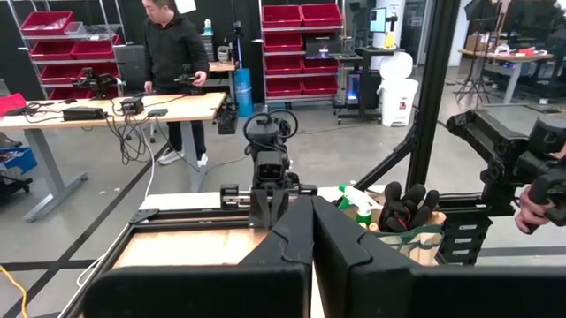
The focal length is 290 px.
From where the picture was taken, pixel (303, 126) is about 393.8 centimetres away.
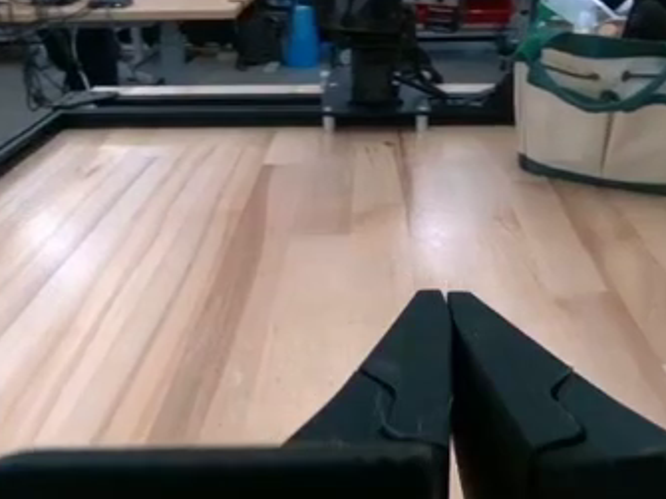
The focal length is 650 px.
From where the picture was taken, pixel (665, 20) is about 48.4 centimetres away.
